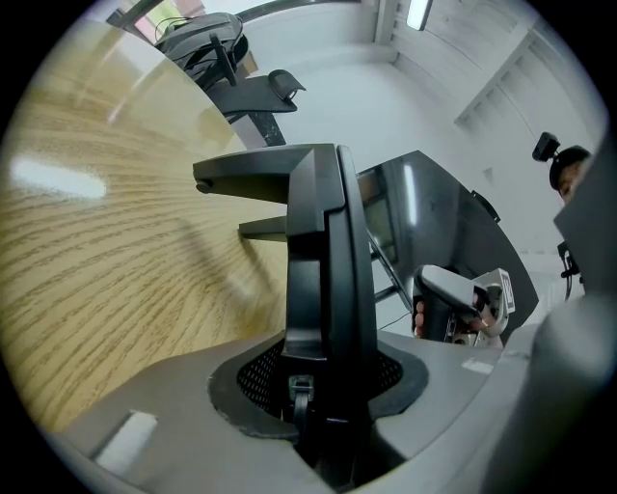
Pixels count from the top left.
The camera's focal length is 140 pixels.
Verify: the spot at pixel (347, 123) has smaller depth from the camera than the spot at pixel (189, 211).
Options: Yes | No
No
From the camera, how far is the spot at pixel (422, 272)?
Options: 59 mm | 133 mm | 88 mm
133 mm
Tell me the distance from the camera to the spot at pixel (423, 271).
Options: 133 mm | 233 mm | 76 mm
133 mm
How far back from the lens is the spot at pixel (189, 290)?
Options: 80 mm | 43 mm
80 mm
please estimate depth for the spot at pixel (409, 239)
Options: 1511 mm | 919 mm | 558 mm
558 mm
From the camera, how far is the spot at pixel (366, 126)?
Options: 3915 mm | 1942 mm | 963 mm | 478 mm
963 mm
